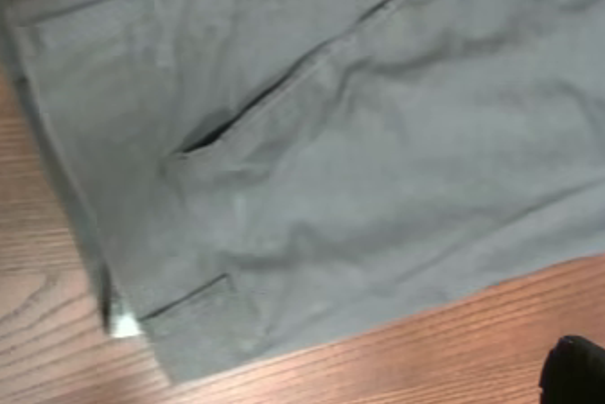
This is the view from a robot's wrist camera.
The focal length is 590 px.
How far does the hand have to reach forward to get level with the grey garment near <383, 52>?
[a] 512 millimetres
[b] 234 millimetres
b
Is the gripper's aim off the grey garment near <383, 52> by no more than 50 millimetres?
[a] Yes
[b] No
b
